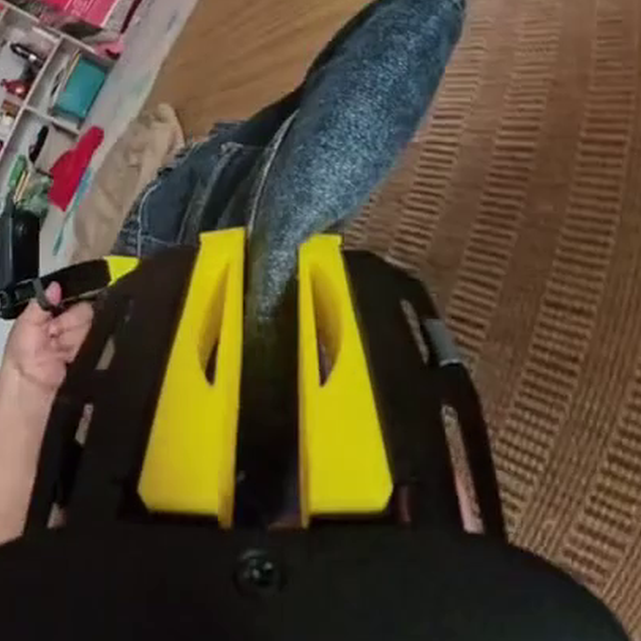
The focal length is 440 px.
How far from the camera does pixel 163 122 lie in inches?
29.94

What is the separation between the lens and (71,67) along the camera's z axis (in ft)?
7.84

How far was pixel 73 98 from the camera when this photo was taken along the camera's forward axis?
2.47 meters

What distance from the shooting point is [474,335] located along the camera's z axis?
0.26m
